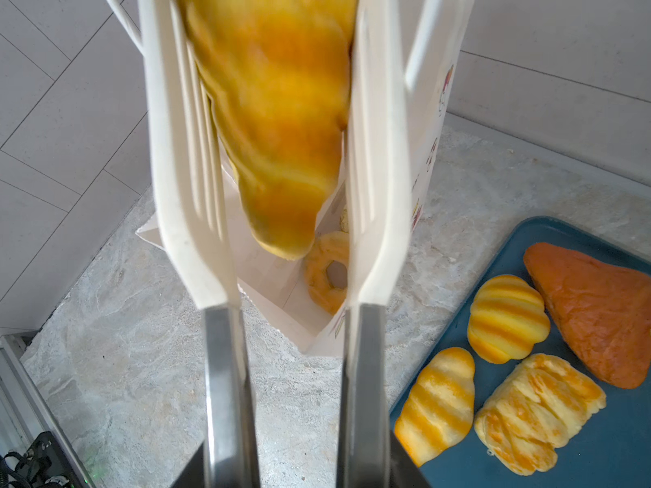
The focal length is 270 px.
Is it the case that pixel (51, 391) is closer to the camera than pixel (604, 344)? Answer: No
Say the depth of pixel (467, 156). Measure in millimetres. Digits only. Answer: 422
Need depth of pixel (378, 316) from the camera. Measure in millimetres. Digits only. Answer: 65
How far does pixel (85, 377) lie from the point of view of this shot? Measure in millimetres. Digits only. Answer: 398
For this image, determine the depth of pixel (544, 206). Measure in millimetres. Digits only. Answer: 384
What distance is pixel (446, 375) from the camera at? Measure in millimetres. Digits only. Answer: 303
